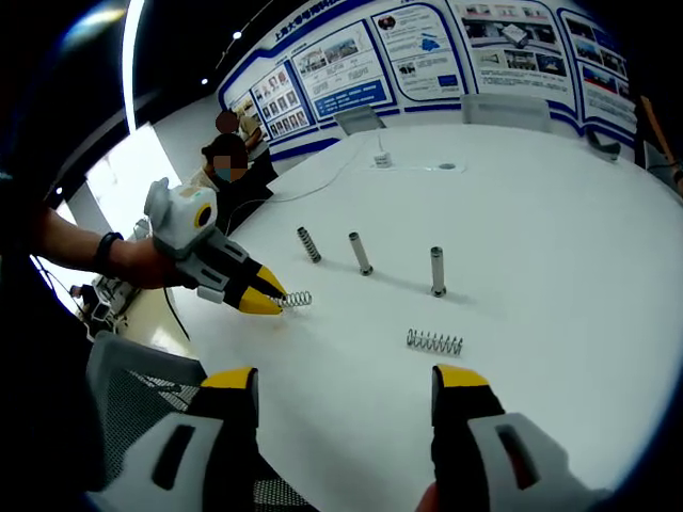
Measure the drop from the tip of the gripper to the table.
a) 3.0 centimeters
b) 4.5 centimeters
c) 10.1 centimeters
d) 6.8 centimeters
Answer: d
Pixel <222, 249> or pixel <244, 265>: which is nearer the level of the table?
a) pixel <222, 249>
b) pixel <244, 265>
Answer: b
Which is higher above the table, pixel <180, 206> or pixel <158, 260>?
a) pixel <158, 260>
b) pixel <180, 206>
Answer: b
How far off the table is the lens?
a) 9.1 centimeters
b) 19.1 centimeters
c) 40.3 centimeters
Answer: b
